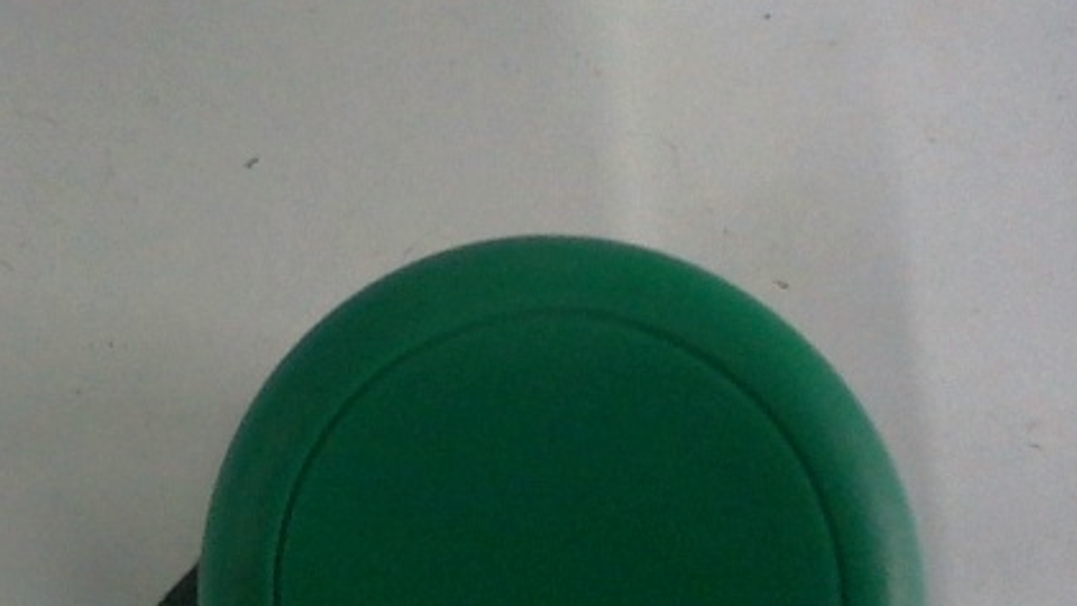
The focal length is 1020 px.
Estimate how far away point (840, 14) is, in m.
0.134
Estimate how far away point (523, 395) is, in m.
0.067
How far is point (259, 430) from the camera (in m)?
0.069
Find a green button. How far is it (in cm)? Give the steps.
Location: (566, 576)
Edge pixels: (198, 571), (922, 571)
Size in the image = 922 − 198 = 724 px
Actual size ≈ 4.7 cm
Distance = focal length × actual size / size in the image = 1020 × 4.7 / 724 = 6.6 cm
